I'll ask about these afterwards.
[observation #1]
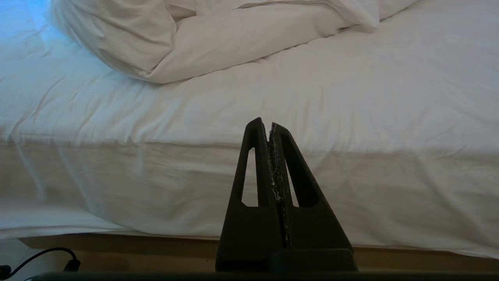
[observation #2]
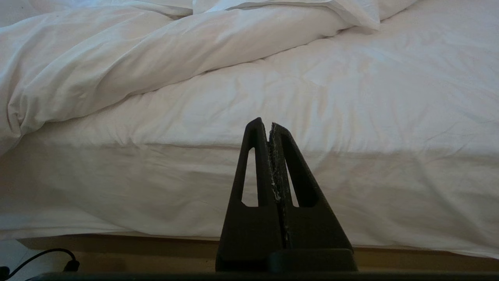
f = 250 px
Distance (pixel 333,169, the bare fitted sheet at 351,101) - 113 mm.
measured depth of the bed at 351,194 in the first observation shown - 397 mm.
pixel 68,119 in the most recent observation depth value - 375 mm.
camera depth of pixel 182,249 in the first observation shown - 783 mm.
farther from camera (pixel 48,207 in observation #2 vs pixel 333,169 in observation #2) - Pixel 48,207 in observation #2.
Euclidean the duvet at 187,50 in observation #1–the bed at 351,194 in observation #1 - 343 mm.
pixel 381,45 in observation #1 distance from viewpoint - 525 mm.
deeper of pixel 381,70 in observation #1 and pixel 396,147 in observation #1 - Pixel 381,70 in observation #1.
